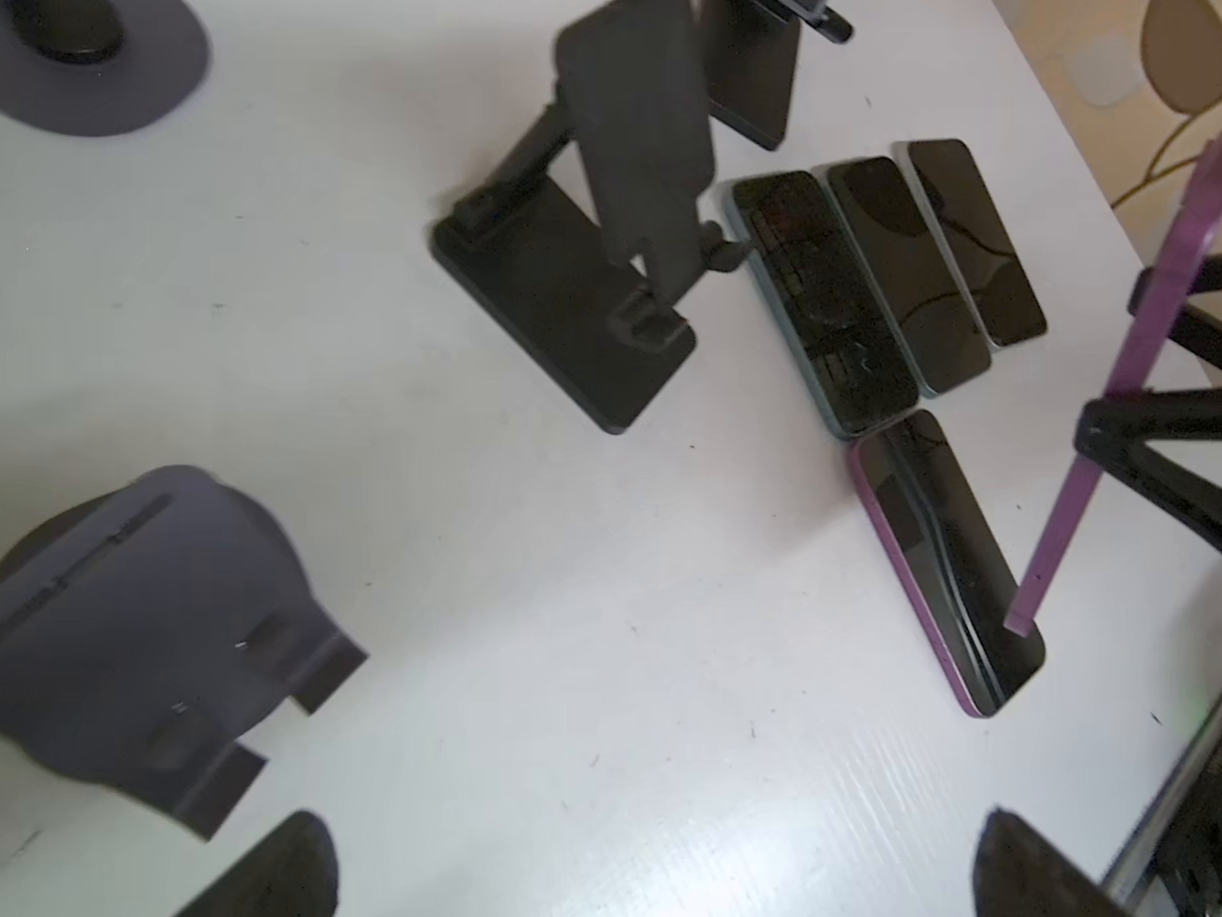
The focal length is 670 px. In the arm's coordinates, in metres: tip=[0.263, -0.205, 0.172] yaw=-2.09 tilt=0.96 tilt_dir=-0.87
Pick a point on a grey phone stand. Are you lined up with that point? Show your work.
Grey phone stand: at (125, 618)
Going straight down, the gripper lands at: (445, 816)
Offset right in the image ~ -0.086 m
Offset up in the image ~ 0.041 m
Image right, in the arm's axes = (cos(yaw), sin(yaw)) = (cos(-2.09), sin(-2.09)) = (-0.496, -0.868)
Image up, in the arm's axes = (-sin(yaw), cos(yaw)) = (0.868, -0.496)
Move = offset right * image right + offset up * image up = -0.086 * (-0.496, -0.868) + 0.041 * (0.868, -0.496) = (0.078, 0.054) m
Target = tip + move = (0.263, -0.205) + (0.078, 0.054) = (0.341, -0.151) m
Distance to move = sqrt(0.078**2 + 0.054**2) = 0.095 m
Lined up (within 0.02 m)? 0.095 >= 0.02, so no
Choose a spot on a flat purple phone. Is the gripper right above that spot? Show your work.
Flat purple phone: at (937, 546)
Going straight down, the gripper lands at: (445, 816)
Offset right in the image ~ 0.237 m
Offset up in the image ~ 0.115 m
Image right, in the arm's axes = (cos(yaw), sin(yaw)) = (cos(-2.09), sin(-2.09)) = (-0.496, -0.868)
Image up, in the arm's axes = (-sin(yaw), cos(yaw)) = (0.868, -0.496)
Move = offset right * image right + offset up * image up = 0.237 * (-0.496, -0.868) + 0.115 * (0.868, -0.496) = (-0.018, -0.263) m
Target = tip + move = (0.263, -0.205) + (-0.018, -0.263) = (0.245, -0.468) m
Distance to move = sqrt((-0.018)**2 + (-0.263)**2) = 0.264 m
Lined up (within 0.02 m)? 0.264 >= 0.02, so no
